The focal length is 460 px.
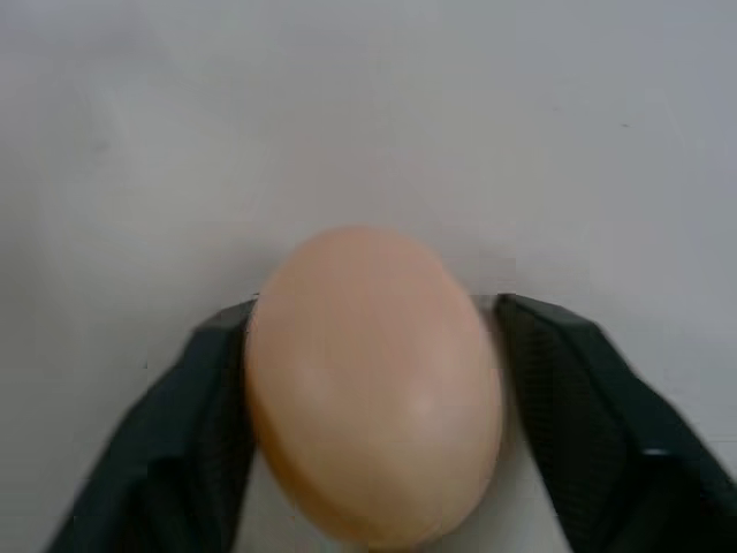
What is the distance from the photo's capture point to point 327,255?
0.256ft

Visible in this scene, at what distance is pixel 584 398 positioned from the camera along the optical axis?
6.6cm

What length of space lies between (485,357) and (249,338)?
0.039 meters

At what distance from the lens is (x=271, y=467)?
2.80 inches

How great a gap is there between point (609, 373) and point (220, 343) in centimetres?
5.8

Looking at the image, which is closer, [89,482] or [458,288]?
[89,482]

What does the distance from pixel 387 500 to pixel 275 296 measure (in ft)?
0.117

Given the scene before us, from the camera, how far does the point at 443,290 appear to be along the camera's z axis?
0.253 feet

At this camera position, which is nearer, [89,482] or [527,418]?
[89,482]

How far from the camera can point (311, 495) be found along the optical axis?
0.067m

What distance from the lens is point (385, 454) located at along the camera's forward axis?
0.209 ft

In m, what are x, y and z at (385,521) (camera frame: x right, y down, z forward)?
(0.003, 0.035, 0.065)

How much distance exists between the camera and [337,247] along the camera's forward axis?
80mm

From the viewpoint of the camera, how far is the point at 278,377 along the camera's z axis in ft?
0.228

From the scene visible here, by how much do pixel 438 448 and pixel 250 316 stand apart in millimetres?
38

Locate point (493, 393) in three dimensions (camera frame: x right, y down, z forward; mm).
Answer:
(22, 19, 75)

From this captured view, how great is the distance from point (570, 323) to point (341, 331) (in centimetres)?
3.9

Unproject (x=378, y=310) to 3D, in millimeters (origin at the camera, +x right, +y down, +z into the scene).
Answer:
(3, 5, 71)

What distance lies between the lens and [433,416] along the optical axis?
0.215ft

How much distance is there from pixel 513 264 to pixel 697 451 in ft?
0.190
